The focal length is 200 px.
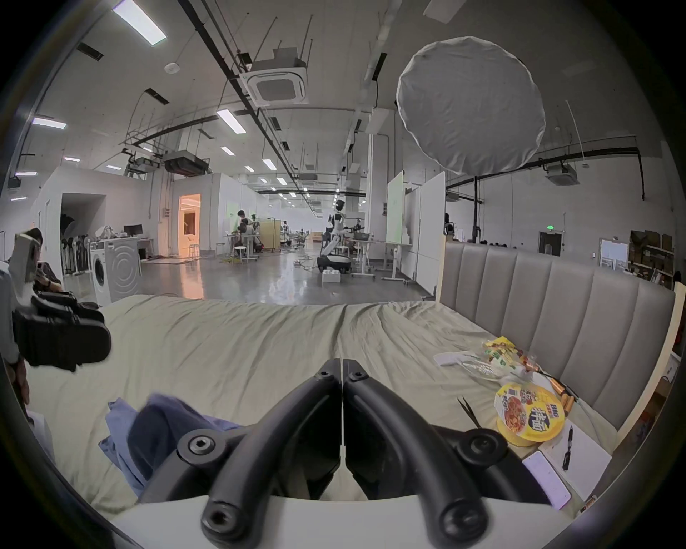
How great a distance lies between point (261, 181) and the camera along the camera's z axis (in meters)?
7.234

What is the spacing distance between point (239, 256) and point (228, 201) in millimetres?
2649

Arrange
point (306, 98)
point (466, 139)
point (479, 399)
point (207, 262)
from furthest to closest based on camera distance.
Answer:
point (207, 262) → point (306, 98) → point (466, 139) → point (479, 399)

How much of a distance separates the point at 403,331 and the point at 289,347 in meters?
0.420

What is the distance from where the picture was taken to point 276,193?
7.105 metres

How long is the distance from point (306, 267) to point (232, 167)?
223.52 inches

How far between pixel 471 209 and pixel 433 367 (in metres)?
10.058

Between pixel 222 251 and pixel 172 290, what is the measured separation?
383.5cm

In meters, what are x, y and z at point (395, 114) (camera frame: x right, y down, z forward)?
(1.735, -5.307, 5.216)

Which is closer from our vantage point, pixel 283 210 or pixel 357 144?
pixel 357 144

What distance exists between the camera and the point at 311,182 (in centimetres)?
748.5

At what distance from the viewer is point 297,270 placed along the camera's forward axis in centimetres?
454.7

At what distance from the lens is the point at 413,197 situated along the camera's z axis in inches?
140.84

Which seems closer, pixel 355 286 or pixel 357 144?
pixel 355 286

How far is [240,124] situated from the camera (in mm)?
3463

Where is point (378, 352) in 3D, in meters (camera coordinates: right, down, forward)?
(0.110, 0.242, 0.594)

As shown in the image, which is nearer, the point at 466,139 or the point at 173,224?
the point at 466,139

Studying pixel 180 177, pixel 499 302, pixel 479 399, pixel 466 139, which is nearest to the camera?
pixel 479 399

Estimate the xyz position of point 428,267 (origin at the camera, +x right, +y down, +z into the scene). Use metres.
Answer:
(1.285, -0.108, 2.887)

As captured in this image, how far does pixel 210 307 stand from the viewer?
830 mm

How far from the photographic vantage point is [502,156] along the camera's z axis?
753mm

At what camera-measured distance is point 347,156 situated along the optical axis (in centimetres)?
687.1

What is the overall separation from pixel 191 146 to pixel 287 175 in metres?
3.996
